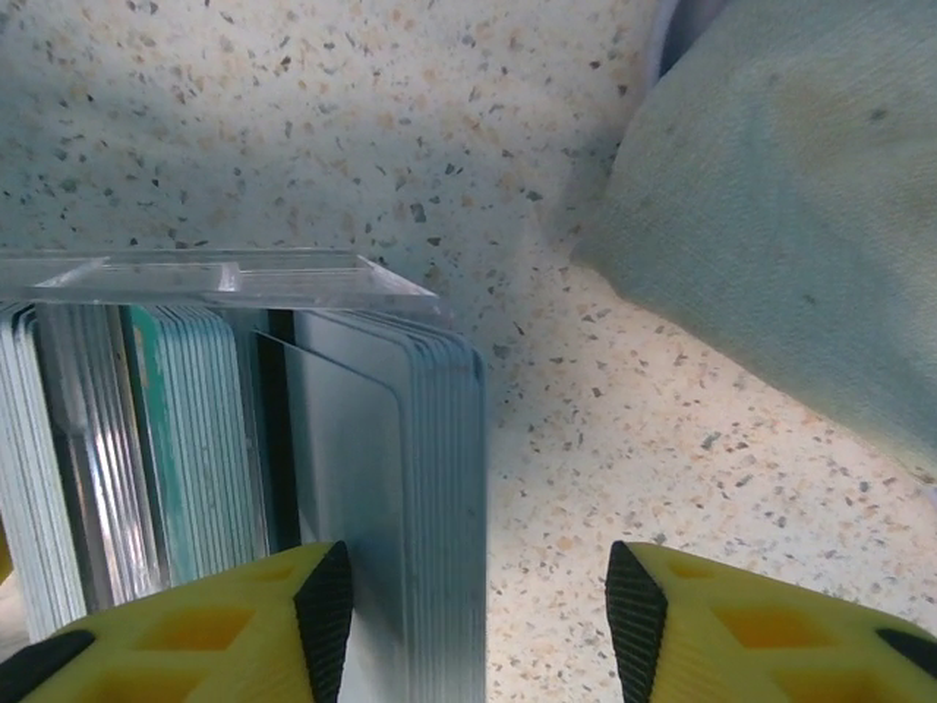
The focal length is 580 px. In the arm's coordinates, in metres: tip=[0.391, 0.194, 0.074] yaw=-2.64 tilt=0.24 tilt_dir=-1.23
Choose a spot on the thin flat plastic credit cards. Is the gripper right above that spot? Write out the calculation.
Thin flat plastic credit cards: at (388, 484)
Where the gripper would land: (479, 570)
Error right in the picture ≈ -0.013 m
Error up in the picture ≈ 0.021 m
Picture right, in the arm's axes = (cos(yaw), sin(yaw)) = (cos(-2.64), sin(-2.64)) = (-0.877, -0.481)
Picture up, in the arm's axes = (-sin(yaw), cos(yaw)) = (0.481, -0.877)
Move = error right × picture right + error up × picture up = -0.013 × (-0.877, -0.481) + 0.021 × (0.481, -0.877) = (0.022, -0.012) m
New position = tip + move = (0.391, 0.194) + (0.022, -0.012) = (0.413, 0.182) m
Distance to move = √(0.022² + (-0.012)²) = 0.025 m
Lined up (within 0.02 m)? 0.025 ≥ 0.02, so no
